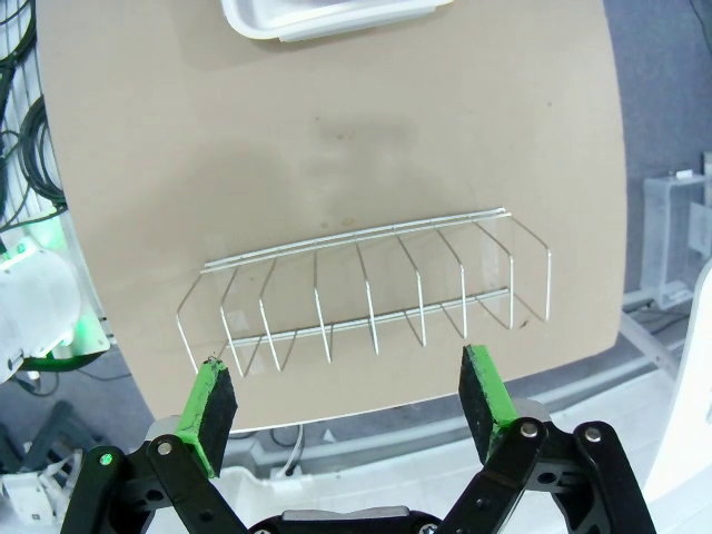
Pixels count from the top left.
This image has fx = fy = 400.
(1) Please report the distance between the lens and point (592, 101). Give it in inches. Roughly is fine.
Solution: 13 in
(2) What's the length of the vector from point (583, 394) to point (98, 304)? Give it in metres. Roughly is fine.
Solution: 1.82 m
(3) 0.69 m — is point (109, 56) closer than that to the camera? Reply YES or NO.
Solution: YES
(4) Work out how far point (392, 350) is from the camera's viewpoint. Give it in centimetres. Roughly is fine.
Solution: 42 cm
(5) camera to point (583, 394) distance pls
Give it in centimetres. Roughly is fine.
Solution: 157 cm
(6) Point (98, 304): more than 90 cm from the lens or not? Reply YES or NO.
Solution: NO
